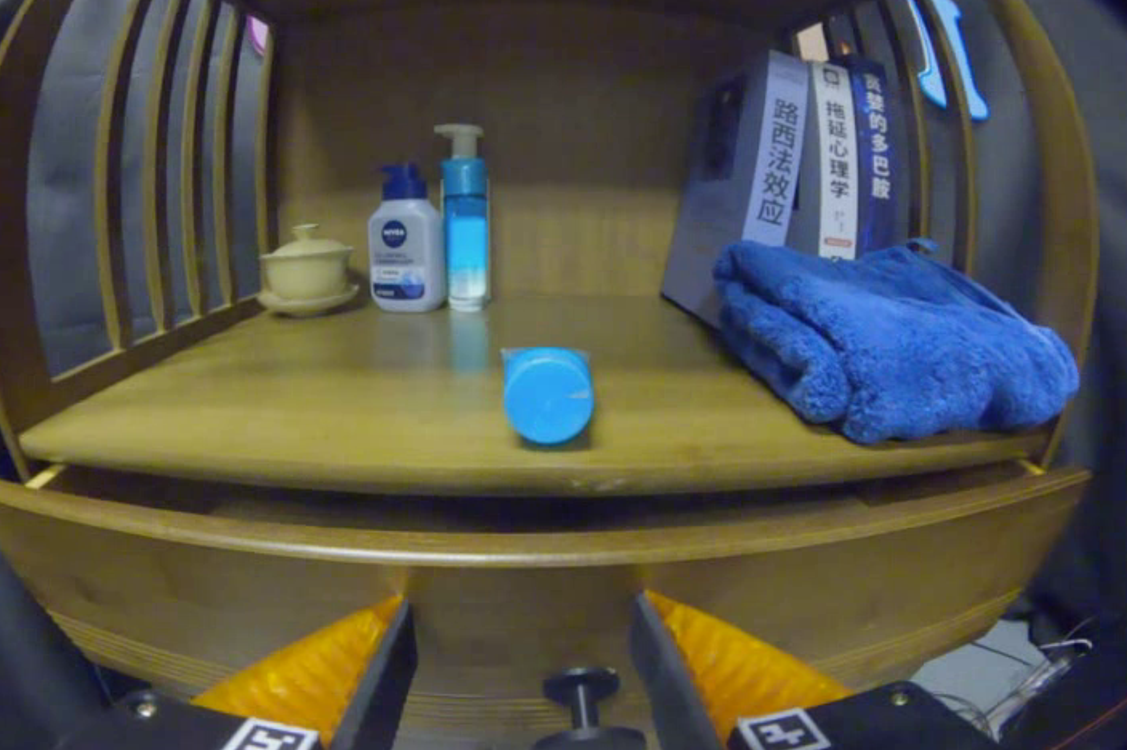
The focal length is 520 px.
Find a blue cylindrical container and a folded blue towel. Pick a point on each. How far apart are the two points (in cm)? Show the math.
Blue cylindrical container: pixel (548, 394), depth ≈ 17.6 cm
Folded blue towel: pixel (895, 347), depth ≈ 16.5 cm
Difference across the image ≈ 13.8 cm
Depth difference = 17.6 - 16.5 = 1.1 cm
Total distance = sqrt(difference across the image^2 + depth difference^2) = sqrt(13.8^2 + 1.1^2) = 13.8 cm
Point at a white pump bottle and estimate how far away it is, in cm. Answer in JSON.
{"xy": [405, 242], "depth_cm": 39.7}
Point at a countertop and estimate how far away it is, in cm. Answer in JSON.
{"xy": [383, 426], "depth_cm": 19.9}
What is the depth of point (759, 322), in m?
0.237
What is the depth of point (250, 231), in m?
0.418
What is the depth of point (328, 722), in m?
0.077
